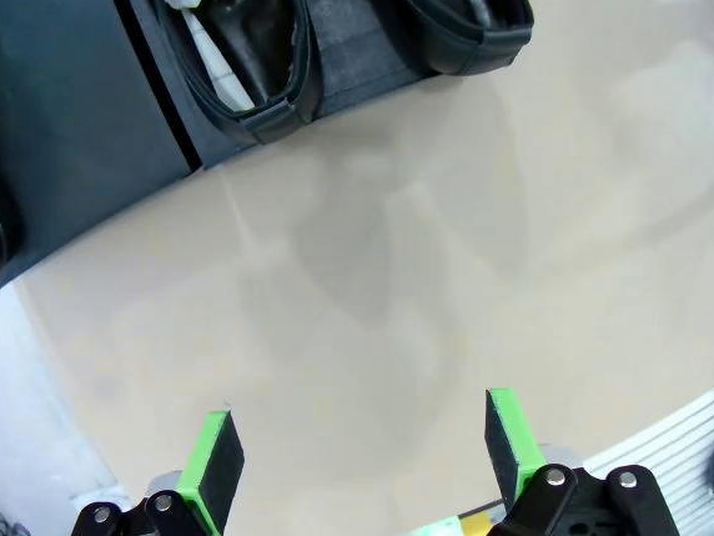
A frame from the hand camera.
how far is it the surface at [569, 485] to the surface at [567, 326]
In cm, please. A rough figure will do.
approx. 32 cm
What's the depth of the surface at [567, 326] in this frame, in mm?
approx. 372 mm
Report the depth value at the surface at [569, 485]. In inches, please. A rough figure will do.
approx. 3 in
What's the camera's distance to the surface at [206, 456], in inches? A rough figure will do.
approx. 4 in
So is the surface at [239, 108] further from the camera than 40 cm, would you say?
no
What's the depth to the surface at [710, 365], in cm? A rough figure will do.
approx. 38 cm
